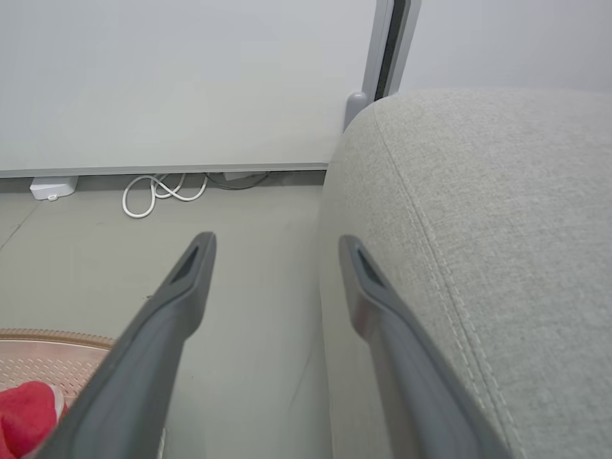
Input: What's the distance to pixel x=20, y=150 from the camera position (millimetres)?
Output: 601 millimetres
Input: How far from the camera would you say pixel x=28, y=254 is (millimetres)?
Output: 563 millimetres
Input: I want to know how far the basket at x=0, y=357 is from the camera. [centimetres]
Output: 31.9 centimetres
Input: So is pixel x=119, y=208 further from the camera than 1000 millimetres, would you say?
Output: No
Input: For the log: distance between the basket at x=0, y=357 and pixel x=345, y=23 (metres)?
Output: 0.682 metres
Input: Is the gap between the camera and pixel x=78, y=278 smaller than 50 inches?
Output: Yes
